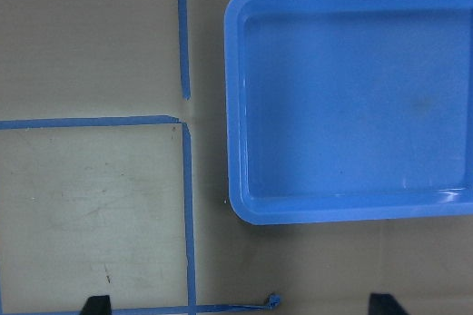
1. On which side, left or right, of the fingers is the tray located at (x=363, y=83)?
right
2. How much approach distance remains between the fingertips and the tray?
~33.9cm
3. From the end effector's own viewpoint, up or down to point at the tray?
up
